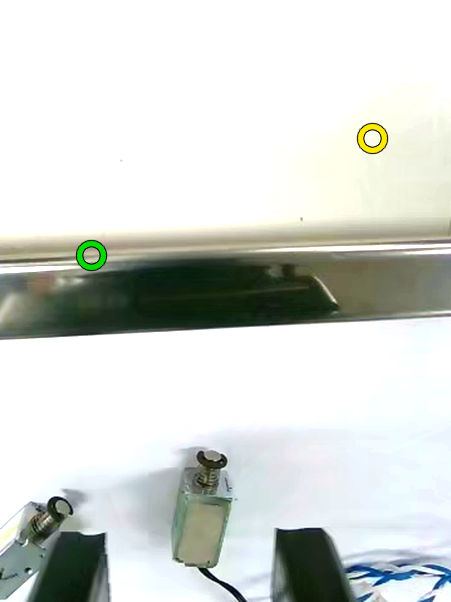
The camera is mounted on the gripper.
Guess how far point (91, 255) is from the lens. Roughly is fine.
9 cm
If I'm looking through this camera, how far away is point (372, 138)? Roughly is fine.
10 cm
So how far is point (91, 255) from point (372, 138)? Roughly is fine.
6 cm
